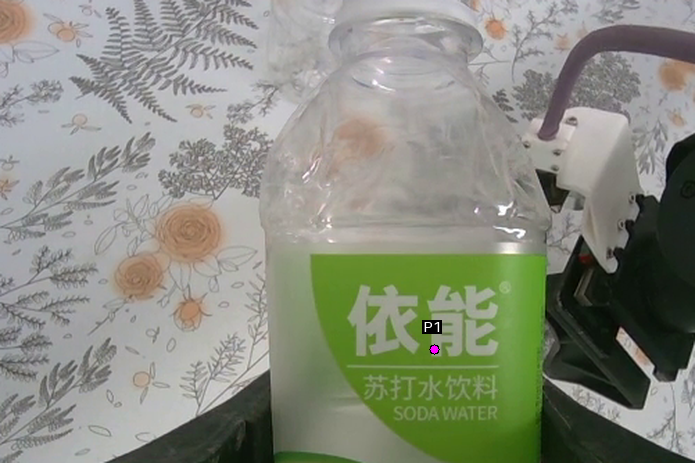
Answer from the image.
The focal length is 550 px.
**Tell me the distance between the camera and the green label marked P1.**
About 9.3 centimeters.

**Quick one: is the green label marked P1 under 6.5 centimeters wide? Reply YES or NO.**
YES.

